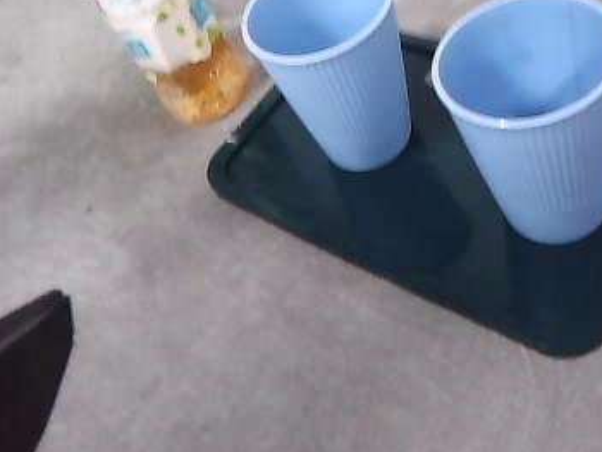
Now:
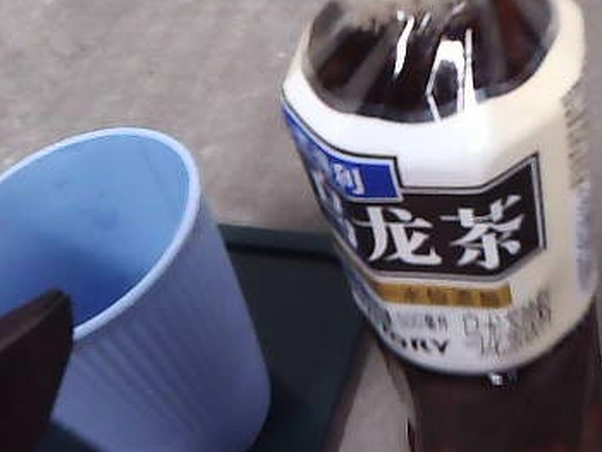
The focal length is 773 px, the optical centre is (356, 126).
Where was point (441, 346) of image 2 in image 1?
out of view
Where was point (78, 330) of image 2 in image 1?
[545, 118]
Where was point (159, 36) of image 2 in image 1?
out of view
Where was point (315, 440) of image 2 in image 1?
out of view
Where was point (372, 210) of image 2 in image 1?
out of view
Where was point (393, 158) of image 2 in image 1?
out of view
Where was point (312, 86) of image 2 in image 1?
out of view
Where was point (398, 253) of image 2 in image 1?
out of view
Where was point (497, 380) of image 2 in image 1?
out of view
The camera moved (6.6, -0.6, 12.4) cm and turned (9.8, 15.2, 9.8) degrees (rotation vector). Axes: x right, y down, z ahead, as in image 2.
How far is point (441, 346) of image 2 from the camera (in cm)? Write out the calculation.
Match in image 1: out of view, so can't triangulate
Depth by eye ~ 17.3 cm
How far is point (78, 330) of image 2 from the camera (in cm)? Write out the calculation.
Match in image 1: (545, 118)
Lens distortion: small
With the camera's turn undone = (545, 118) rotated by (-9.8, -15.2, -9.8) degrees = (345, 235)
Parallax in x = 345 - 78 = 267 px
Pixels from centre = 345 - 356 = -11 px
Depth = (focal length * move right - pixels from centre * move ahead) / parallax = (773 * 6.6 - (-11) * 12.4) / 267 = (5101.8 - (-136.4)) / 267 = 5238.2 / 267 = 19.6 cm
